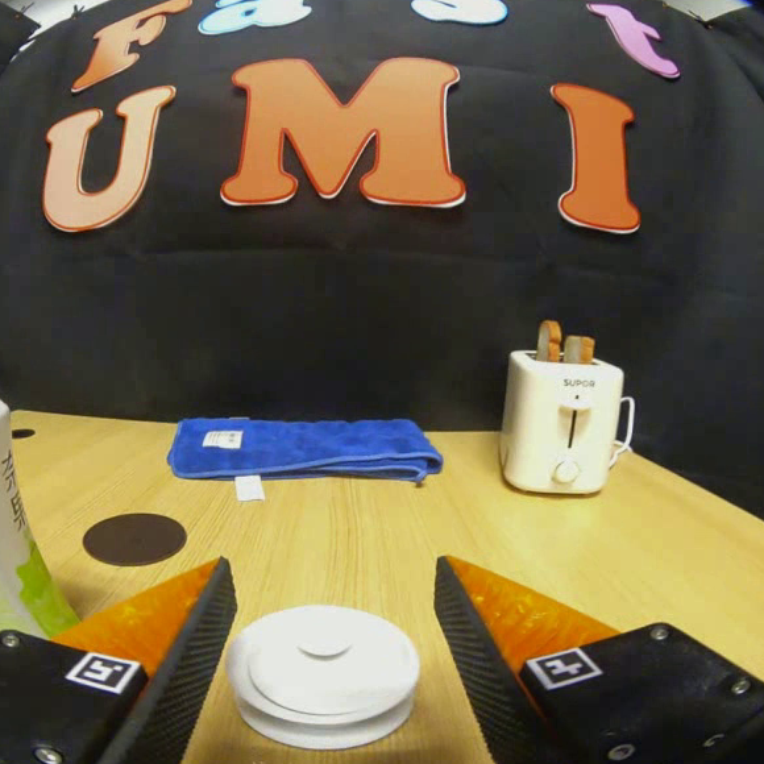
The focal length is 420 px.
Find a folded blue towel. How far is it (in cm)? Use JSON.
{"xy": [302, 445], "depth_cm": 55.9}
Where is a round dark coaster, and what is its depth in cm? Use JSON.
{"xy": [135, 538], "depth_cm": 33.6}
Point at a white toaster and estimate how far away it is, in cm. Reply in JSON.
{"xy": [561, 419], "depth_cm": 42.6}
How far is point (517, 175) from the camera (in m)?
0.59
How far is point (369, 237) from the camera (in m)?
0.63
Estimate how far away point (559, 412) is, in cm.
42.6
